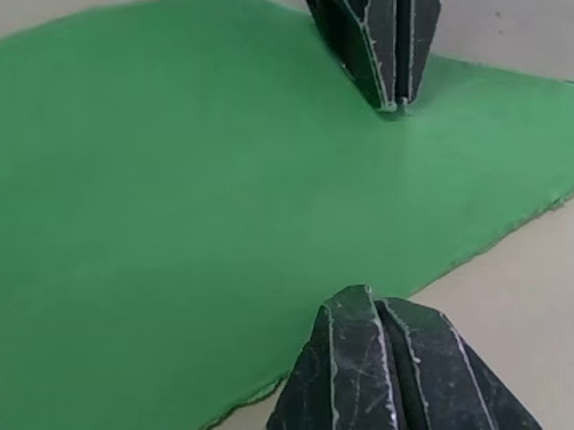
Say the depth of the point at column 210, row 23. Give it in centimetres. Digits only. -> 14.7
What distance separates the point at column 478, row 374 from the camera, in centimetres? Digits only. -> 6.9
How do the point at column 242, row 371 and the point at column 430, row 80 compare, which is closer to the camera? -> point at column 242, row 371
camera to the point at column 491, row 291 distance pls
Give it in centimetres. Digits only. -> 10.7
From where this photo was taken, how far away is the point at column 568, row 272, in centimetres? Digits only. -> 10.9
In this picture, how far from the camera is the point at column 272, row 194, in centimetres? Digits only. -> 11.8
